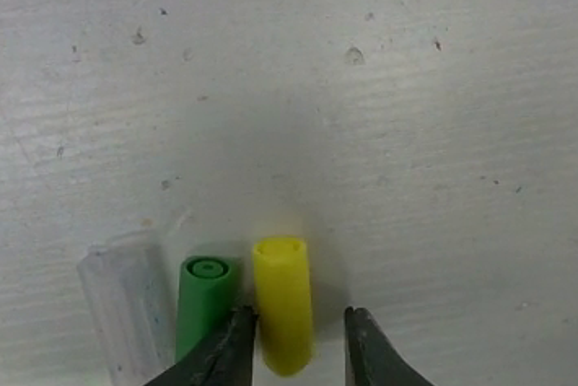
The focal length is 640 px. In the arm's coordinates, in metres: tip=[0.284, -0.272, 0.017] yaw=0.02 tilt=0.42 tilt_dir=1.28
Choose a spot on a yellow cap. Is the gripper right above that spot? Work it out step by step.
Yellow cap: pixel (282, 302)
Going straight down, the gripper lands at: (307, 318)
Gap right in the picture ≈ -0.006 m
Gap up in the picture ≈ 0.007 m
Picture right, in the arm's axes = (cos(yaw), sin(yaw)) = (cos(0.02), sin(0.02)) = (1.000, 0.020)
Picture up, in the arm's axes = (-sin(yaw), cos(yaw)) = (-0.020, 1.000)
Move = gap right · picture right + gap up · picture up = -0.006 · (1.000, 0.020) + 0.007 · (-0.020, 1.000) = (-0.006, 0.007) m
Target = tip + move = (0.284, -0.272) + (-0.006, 0.007) = (0.278, -0.265) m
Length of the move = √((-0.006)² + 0.007²) = 0.009 m
Lined up (within 0.02 m)? 0.009 < 0.02, so yes
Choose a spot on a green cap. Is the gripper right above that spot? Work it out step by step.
Green cap: pixel (204, 295)
Going straight down, the gripper lands at: (307, 318)
Gap right in the picture ≈ -0.023 m
Gap up in the picture ≈ 0.009 m
Picture right, in the arm's axes = (cos(yaw), sin(yaw)) = (cos(0.02), sin(0.02)) = (1.000, 0.020)
Picture up, in the arm's axes = (-sin(yaw), cos(yaw)) = (-0.020, 1.000)
Move = gap right · picture right + gap up · picture up = -0.023 · (1.000, 0.020) + 0.009 · (-0.020, 1.000) = (-0.023, 0.009) m
Target = tip + move = (0.284, -0.272) + (-0.023, 0.009) = (0.261, -0.263) m
Length of the move = √((-0.023)² + 0.009²) = 0.025 m
Lined up (within 0.02 m)? 0.025 ≥ 0.02, so no
